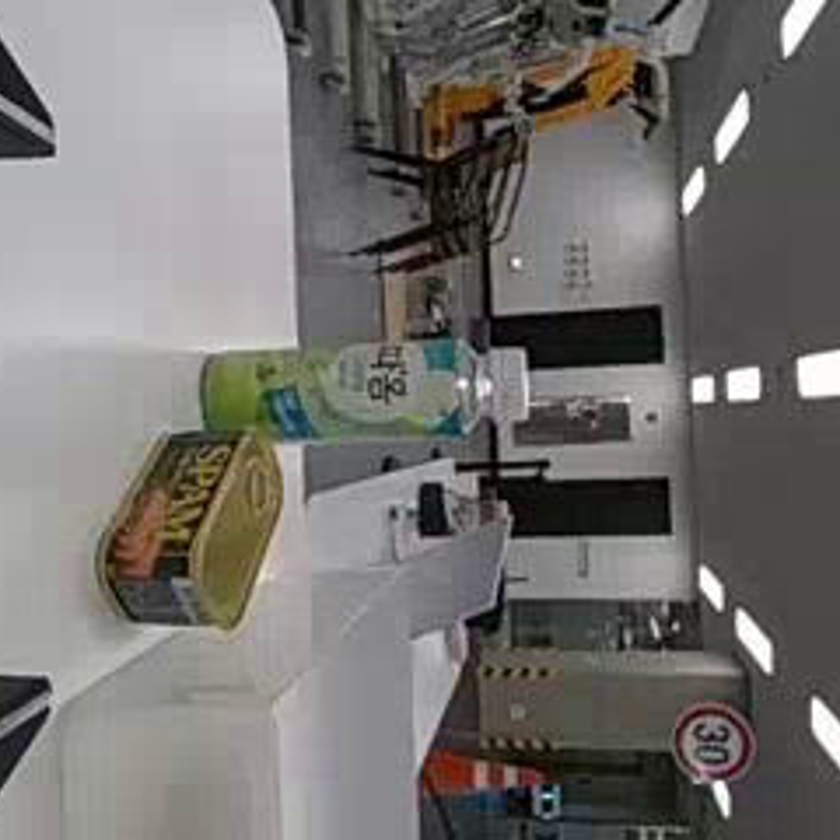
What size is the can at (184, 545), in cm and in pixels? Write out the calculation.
Actual size ≈ 9.1 cm
Edges: (158, 619), (224, 435)
Size in the image = √((224 - 158)² + (619 - 435)²) = 195 px
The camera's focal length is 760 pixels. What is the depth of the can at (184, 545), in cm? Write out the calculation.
Distance from the camera = focal length × actual size / size in the image = 760 × 9.1 / 195 = 35.5 cm
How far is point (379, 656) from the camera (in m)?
0.54
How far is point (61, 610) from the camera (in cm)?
30.1
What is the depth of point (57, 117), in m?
0.31
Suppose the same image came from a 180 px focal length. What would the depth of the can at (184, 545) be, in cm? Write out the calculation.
Distance from the camera = focal length × actual size / size in the image = 180 × 9.1 / 195 = 8.4 cm
